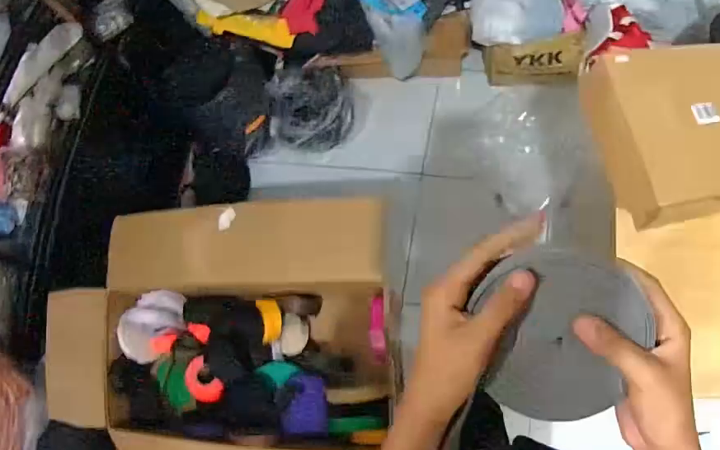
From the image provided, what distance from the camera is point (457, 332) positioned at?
1.102 feet

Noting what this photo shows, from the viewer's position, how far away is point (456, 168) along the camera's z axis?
1617 mm

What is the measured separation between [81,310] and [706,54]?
1.258m

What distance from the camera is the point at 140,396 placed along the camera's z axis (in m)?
1.044

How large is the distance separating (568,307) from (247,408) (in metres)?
0.833

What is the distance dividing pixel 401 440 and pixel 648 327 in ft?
0.646

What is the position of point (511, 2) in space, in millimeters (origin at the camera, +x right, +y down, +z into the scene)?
(422, -704, 1428)

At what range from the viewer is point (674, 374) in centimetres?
29.3

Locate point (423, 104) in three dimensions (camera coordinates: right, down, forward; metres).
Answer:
(0.202, -0.415, 1.714)

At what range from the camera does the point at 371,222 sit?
946 millimetres

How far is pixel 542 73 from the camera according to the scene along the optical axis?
5.095 feet

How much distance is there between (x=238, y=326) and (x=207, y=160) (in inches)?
33.15

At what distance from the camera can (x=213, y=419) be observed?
3.329ft

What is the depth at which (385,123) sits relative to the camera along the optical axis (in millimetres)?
1713

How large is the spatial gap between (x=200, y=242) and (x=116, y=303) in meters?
0.260

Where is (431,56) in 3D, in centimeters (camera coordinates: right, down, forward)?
(20.0, -53.4, 154.4)

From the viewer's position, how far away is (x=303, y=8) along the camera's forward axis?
1372 mm
